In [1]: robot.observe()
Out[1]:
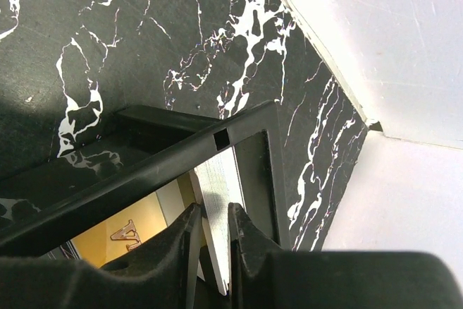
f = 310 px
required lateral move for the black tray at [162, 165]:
left
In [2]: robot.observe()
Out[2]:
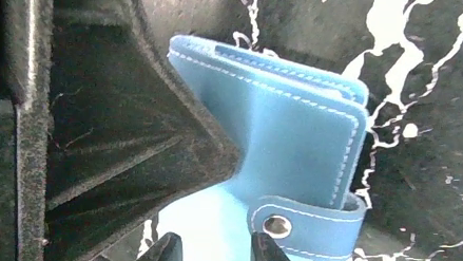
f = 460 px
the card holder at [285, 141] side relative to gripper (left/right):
right
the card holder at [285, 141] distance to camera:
15 centimeters
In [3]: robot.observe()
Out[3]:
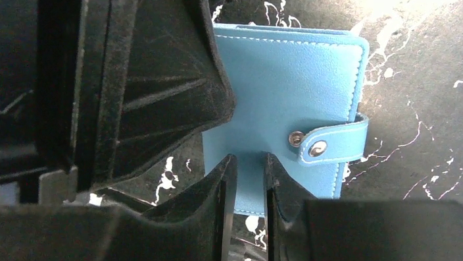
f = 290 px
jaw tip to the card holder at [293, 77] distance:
5 centimeters
